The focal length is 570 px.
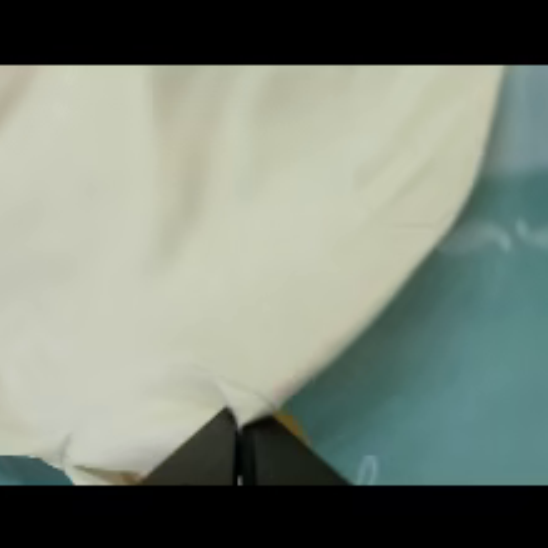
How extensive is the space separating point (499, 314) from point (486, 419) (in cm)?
4.2

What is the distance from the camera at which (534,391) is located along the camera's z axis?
21.6 cm

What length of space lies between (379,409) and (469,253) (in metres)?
0.078

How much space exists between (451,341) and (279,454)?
108mm

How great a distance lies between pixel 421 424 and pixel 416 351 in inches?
1.24

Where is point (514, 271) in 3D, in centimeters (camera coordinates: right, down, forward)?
(8.5, -0.1, 21.2)

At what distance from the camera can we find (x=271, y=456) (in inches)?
5.73

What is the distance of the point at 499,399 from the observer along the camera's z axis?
223mm

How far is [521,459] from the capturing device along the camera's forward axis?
0.221m

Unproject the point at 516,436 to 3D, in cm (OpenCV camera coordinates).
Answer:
(9.1, 6.2, 22.1)

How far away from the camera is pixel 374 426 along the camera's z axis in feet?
0.827

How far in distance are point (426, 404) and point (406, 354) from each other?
2.2 cm

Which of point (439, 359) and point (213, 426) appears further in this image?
point (439, 359)

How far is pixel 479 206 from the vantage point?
21.2 centimetres

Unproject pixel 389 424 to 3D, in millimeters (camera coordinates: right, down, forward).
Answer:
(50, 65, 248)

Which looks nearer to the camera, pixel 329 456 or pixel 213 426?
pixel 213 426

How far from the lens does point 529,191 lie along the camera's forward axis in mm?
203

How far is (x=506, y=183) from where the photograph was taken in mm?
206

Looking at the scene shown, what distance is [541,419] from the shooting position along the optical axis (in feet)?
0.708

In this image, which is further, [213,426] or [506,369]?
[506,369]

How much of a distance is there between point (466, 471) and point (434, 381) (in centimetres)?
3.8
